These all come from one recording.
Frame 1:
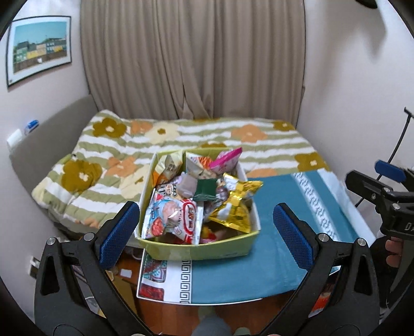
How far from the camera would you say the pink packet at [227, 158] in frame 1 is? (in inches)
18.0 inches
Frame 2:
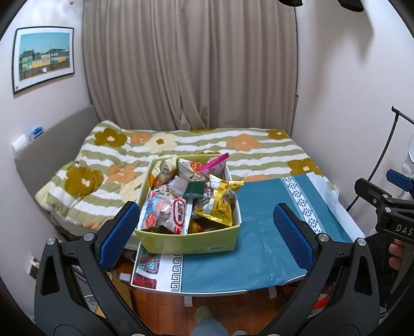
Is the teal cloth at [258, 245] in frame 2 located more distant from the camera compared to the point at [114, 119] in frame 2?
no
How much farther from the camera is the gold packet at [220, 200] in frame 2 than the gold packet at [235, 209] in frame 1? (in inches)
2.1 inches
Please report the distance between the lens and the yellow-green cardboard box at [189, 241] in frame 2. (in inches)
13.4 inches
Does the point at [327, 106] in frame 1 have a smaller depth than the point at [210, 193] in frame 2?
no
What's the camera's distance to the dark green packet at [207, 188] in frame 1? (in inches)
15.1 inches
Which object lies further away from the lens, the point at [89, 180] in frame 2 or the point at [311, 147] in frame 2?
the point at [311, 147] in frame 2
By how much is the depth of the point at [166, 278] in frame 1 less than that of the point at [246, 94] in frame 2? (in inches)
44.3 inches
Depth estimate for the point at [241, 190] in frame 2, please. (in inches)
23.9 inches
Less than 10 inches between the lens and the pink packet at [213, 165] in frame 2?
no
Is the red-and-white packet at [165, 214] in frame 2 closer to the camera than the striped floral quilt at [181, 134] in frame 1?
yes
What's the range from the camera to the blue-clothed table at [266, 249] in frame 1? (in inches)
14.2 inches
